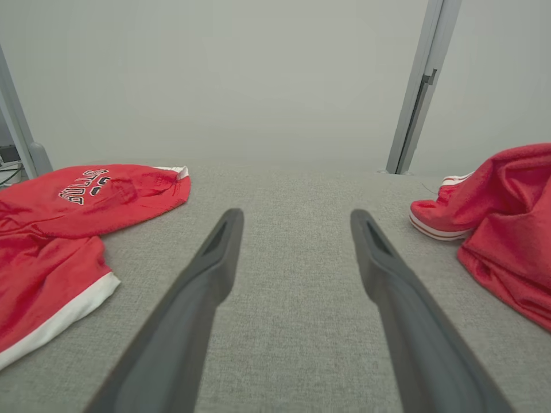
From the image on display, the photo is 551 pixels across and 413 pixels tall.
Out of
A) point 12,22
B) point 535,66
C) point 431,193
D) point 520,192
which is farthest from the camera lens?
point 12,22

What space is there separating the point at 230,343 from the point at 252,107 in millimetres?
604

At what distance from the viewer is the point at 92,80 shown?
2.327 feet

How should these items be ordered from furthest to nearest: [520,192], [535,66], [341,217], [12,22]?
[12,22] > [535,66] > [341,217] > [520,192]

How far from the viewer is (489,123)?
63.7 cm

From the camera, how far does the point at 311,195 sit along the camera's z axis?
0.365 meters

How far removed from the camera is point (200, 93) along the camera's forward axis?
0.694 m

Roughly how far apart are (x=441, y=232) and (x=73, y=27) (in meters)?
0.851

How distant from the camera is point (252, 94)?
67.9 cm

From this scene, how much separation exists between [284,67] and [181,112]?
285 mm

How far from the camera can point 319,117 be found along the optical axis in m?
0.688

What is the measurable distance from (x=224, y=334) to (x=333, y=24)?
0.632 meters

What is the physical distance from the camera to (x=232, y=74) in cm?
66.1

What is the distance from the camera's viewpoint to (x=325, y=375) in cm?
17.9

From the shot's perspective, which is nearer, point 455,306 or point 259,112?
point 455,306

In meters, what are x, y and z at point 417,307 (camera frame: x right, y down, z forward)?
(0.034, 0.024, 0.064)

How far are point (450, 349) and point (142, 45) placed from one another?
2.605ft

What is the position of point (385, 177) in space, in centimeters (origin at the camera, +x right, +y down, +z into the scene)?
(17.6, -4.6, 42.9)

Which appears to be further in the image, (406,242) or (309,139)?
(309,139)

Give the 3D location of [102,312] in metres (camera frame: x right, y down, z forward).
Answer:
(-0.128, 0.079, 0.220)

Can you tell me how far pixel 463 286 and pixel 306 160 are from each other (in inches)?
22.05

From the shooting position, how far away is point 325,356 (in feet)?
0.618

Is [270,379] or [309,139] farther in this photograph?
[309,139]
